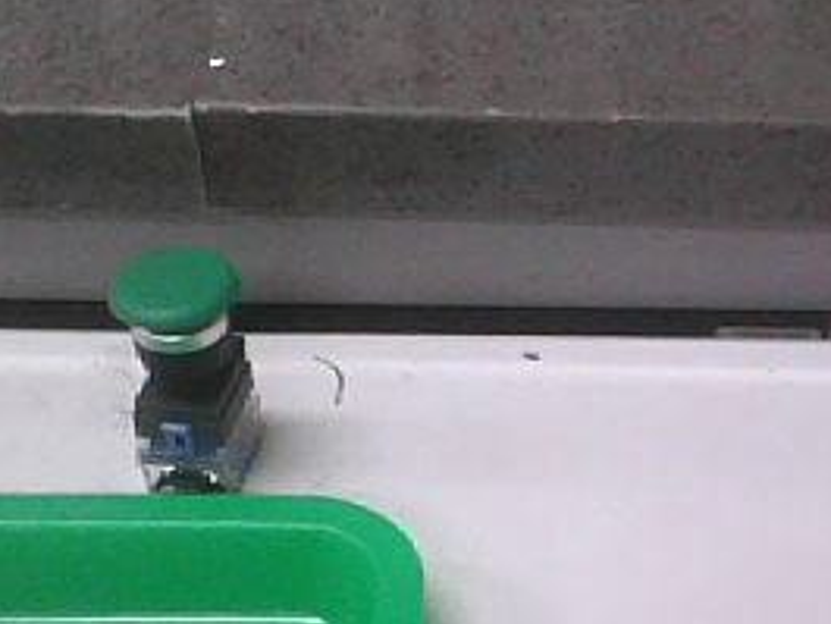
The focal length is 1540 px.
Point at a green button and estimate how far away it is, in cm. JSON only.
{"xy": [170, 290], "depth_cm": 46.0}
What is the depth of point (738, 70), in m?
0.527
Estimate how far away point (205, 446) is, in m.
0.485
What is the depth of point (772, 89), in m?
0.516
